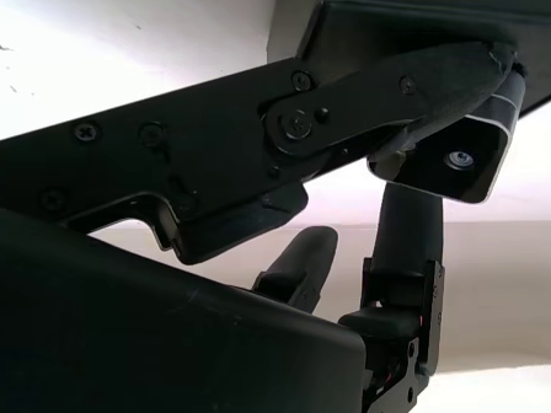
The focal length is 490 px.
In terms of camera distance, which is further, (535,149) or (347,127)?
(535,149)

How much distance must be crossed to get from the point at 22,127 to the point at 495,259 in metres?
0.711

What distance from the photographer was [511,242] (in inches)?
30.10

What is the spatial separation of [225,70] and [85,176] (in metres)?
0.148

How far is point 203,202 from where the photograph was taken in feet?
0.270

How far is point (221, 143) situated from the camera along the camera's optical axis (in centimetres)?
8.5

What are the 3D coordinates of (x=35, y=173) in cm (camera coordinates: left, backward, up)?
(3.5, -7.4, 0.5)

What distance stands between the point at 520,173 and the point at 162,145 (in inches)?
16.71

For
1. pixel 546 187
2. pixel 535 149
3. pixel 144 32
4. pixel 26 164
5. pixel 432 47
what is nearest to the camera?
pixel 26 164

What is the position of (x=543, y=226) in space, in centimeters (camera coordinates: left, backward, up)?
(-43.8, -74.7, -3.3)

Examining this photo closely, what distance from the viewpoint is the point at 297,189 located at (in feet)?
0.299

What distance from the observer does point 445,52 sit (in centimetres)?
10.2

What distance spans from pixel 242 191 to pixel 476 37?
65 millimetres

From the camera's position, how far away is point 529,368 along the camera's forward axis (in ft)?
2.417

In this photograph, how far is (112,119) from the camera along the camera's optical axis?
0.079 m

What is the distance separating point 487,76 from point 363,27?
30mm

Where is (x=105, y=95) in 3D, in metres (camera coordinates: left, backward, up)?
(0.080, -0.241, 0.053)

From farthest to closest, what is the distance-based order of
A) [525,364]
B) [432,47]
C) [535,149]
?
[525,364] → [535,149] → [432,47]

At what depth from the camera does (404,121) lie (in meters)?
0.095

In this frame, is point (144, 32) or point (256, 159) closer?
point (256, 159)

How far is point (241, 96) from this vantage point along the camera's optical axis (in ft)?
0.285

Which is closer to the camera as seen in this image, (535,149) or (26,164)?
(26,164)
